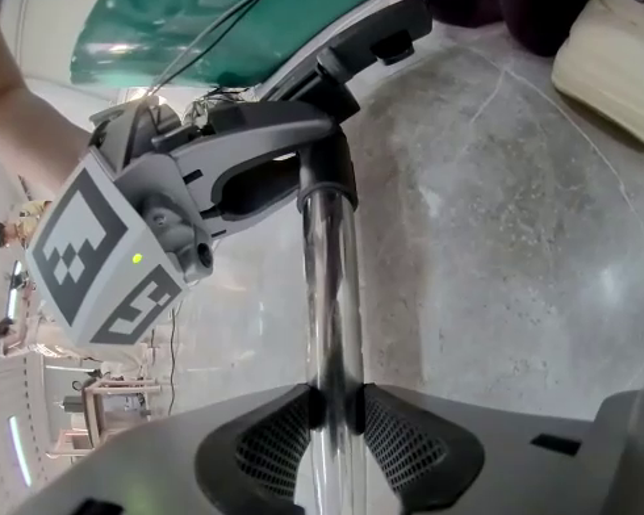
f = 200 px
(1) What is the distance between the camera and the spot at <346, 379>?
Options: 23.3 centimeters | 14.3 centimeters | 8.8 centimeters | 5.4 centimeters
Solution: 8.8 centimeters
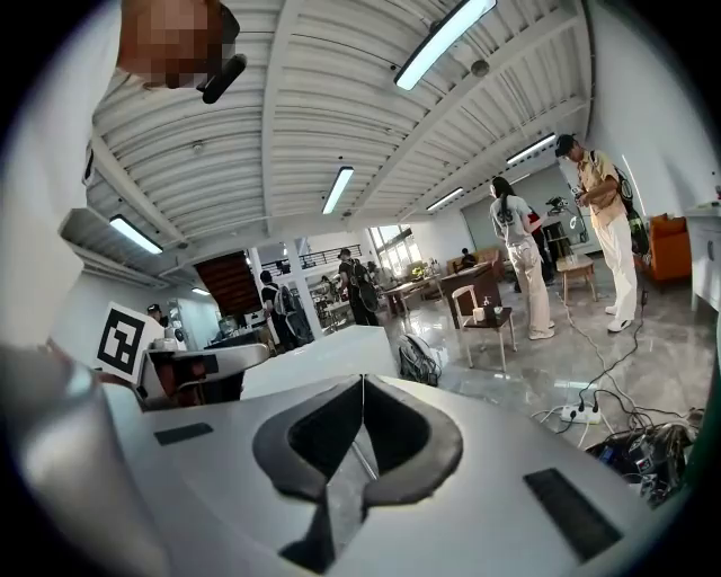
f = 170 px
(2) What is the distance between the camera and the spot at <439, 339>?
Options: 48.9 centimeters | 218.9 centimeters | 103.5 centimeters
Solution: 218.9 centimeters
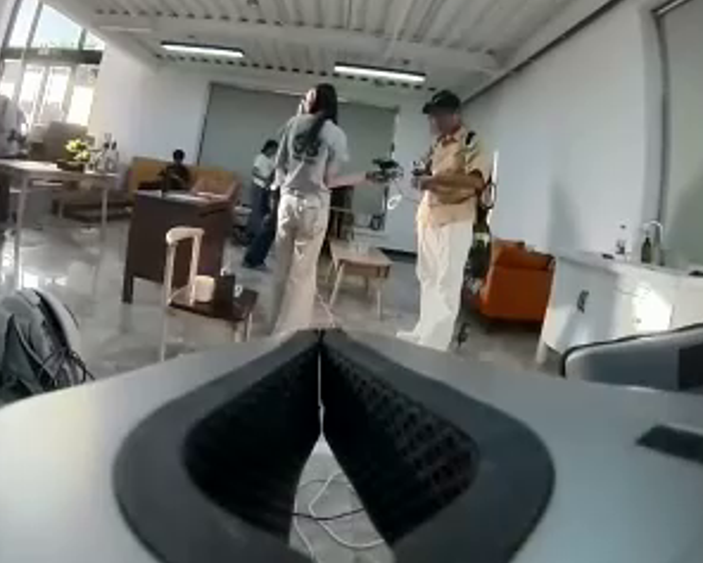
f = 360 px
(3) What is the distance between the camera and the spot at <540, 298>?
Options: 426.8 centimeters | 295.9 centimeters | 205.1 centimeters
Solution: 295.9 centimeters
